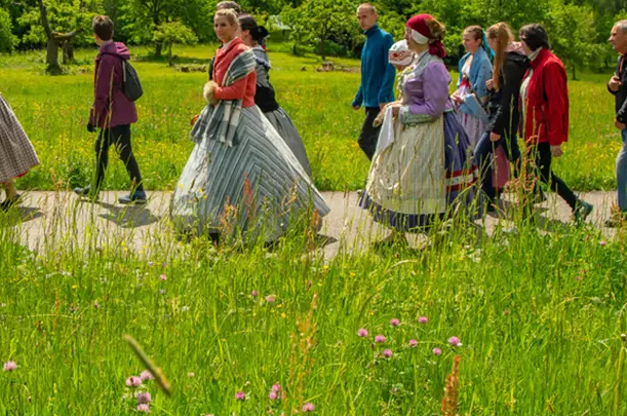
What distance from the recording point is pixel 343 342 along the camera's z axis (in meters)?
3.99

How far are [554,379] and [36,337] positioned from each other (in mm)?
2558

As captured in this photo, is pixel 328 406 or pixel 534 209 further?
pixel 534 209

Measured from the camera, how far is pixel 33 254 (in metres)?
5.27

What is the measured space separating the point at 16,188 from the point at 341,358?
7.54m

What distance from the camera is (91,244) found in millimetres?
5159

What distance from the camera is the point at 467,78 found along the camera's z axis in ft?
32.0

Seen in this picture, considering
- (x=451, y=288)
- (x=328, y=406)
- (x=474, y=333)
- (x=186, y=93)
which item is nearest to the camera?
(x=328, y=406)

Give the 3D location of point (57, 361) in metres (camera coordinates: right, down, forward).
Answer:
(-1.21, 0.72, 3.49)

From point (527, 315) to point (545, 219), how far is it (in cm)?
337

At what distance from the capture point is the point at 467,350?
4.24 m

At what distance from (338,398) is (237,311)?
101 cm

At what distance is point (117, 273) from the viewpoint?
4953mm

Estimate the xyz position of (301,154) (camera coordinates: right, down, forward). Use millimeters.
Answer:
(-168, -667, 9183)

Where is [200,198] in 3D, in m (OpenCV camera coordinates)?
(-1.12, -0.10, 7.32)

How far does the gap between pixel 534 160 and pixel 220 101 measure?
3056 millimetres

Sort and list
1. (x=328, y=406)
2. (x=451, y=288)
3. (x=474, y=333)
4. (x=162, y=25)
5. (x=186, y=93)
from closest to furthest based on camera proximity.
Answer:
(x=328, y=406) → (x=474, y=333) → (x=451, y=288) → (x=186, y=93) → (x=162, y=25)

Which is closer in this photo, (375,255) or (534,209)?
(375,255)

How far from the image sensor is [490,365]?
4.05 meters

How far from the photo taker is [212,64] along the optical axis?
26.0ft

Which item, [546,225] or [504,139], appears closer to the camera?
[546,225]

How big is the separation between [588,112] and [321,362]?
2015 centimetres

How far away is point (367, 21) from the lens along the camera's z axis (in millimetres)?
9656
